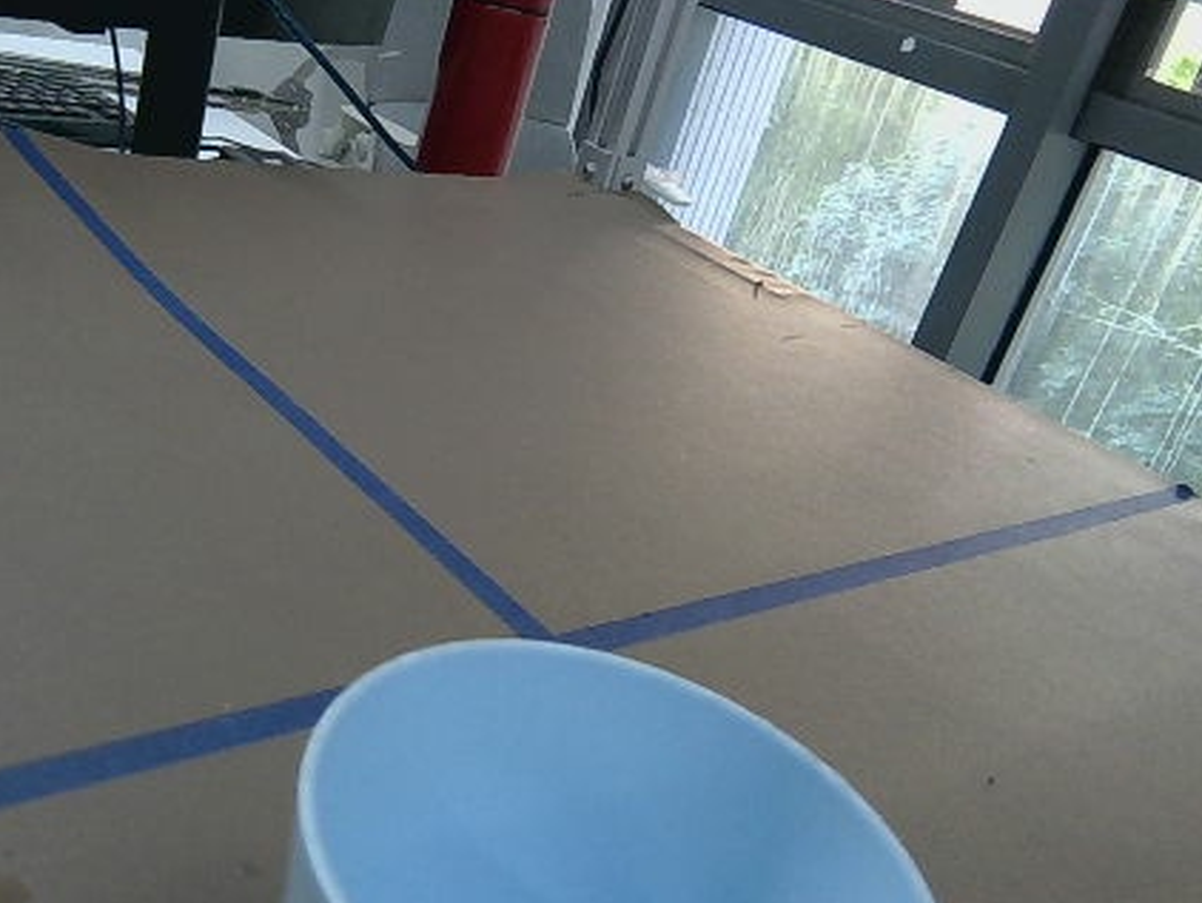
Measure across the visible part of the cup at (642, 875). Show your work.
Physical span ≈ 7.7 cm
Edge pixels: (289, 875), (918, 875)
Span in the image = 918 - 289 = 629 px
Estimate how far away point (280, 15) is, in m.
0.826
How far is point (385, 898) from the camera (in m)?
0.186
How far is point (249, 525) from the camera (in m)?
0.362
